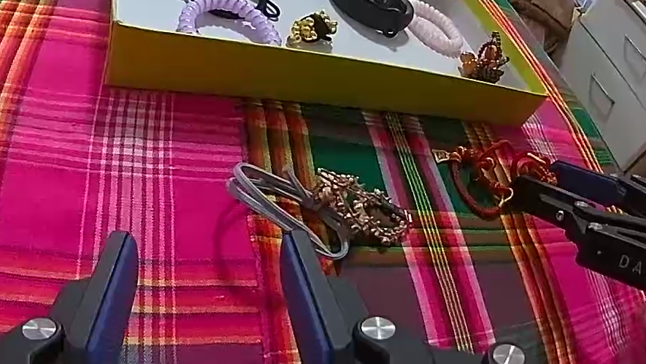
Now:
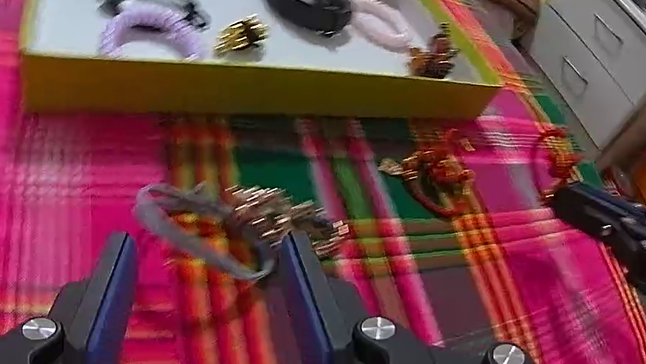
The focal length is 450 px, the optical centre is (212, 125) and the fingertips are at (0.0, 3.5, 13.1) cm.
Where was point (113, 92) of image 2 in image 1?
[196, 71]
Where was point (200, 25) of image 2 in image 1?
[273, 15]
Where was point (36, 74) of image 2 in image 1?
[121, 48]
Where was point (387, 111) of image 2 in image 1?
[444, 111]
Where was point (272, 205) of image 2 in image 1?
[348, 190]
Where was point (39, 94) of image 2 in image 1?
[122, 68]
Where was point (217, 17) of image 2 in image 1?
[286, 9]
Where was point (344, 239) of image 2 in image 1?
[409, 228]
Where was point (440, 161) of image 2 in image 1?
[492, 162]
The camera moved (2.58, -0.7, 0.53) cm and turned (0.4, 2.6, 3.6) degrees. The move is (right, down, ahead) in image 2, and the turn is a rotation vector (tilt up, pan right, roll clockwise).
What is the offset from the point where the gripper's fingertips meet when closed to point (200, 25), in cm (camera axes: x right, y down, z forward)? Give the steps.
Same point in image 1: (273, 15)
Lens distortion: small
Corrected for the turn = (273, 15) rotated by (-0.4, -2.6, -3.6) degrees = (245, 16)
Shift in x = 245 - 200 = 45 px
Pixels from centre = 245 - 212 = 33 px
Depth = (focal length × move right - pixels from centre × move ahead) / shift = (450 × 2.58 - 33 × 0.53) / 45 = (1161 - 17.49) / 45 = 1143.51 / 45 = 25.4 cm
Right of the camera ≈ -0.7 cm
Down from the camera ≈ -5.8 cm
From the fingertips = (right, down, depth) - fingertips = (-0.7, -5.8, 25.4) - (0.0, 3.5, 13.1) = (-0.7, -9.3, 12.3) cm
Would the fingertips close on that exact spot? no
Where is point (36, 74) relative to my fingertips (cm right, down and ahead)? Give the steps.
Same point in image 1: (121, 48)
Lens distortion: too large to triangulate
Depth ≈ 17.2 cm
Right of the camera ≈ -7.1 cm
Down from the camera ≈ -2.1 cm
From the fingertips = (right, down, depth) - fingertips = (-7.1, -2.1, 17.2) - (0.0, 3.5, 13.1) = (-7.1, -5.6, 4.1) cm
Would the fingertips close on that exact spot? no
